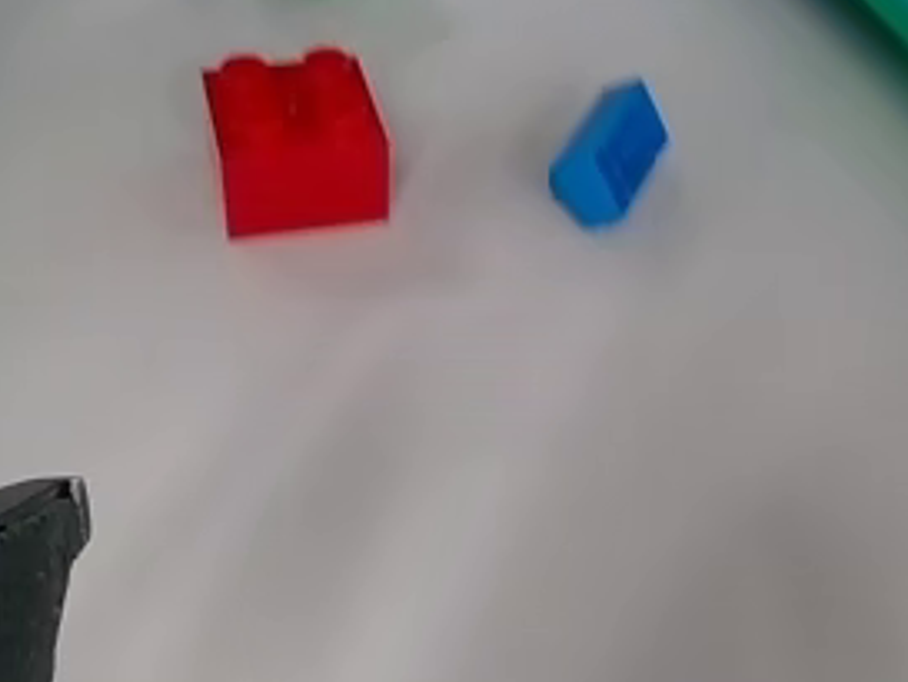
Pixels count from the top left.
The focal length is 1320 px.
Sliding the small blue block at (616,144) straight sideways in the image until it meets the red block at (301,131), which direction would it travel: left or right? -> left
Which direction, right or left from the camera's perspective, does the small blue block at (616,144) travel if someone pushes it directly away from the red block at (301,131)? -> right
